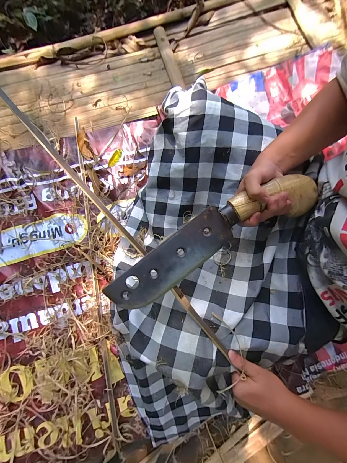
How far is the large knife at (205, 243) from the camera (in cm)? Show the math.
Edges: (108, 298), (313, 179)
True size across the line of sight: about 38.8 cm
Size in pixels = sqrt((313 - 108)^2 + (298 - 179)^2) = 237 px
Focal length: about 200 px
Depth = focal length * true size / size in pixels = 200 * 38.8 / 237 = 32.7 cm
